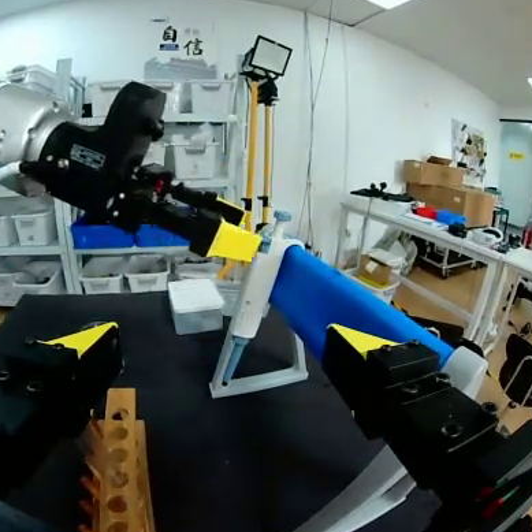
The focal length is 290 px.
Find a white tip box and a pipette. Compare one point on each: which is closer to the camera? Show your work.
White tip box: at (194, 307), depth ≈ 56.6 cm
Pipette: at (249, 304), depth ≈ 30.0 cm
Depths: 30.0 < 56.6
Answer: pipette
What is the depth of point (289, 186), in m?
2.56
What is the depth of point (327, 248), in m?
2.83
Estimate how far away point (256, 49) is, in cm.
139.9
